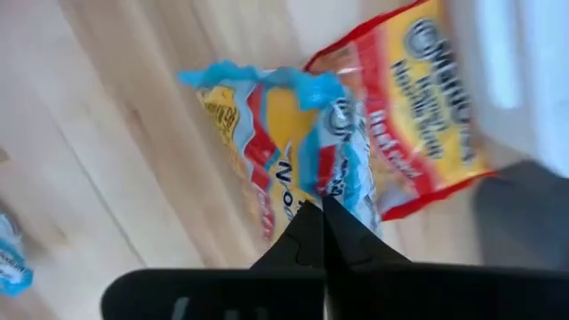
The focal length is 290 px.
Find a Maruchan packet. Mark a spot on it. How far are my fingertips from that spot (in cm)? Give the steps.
Where the fingertips would meet: at (316, 210), depth ≈ 10.9 cm
Maruchan packet: at (392, 60), depth ≈ 16.9 cm
Forward = object depth − fingertip depth = 16.9 − 10.9 = 6.0 cm
Right of the fingertips ≈ 5.1 cm
Down from the fingertips ≈ -7.8 cm
Distance = √(forward² + right² + down²) = √(6.0² + 5.1² + (-7.8)²) = 11.1 cm
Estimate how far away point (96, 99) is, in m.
0.19
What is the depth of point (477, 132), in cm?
18.1
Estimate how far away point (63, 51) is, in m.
0.18
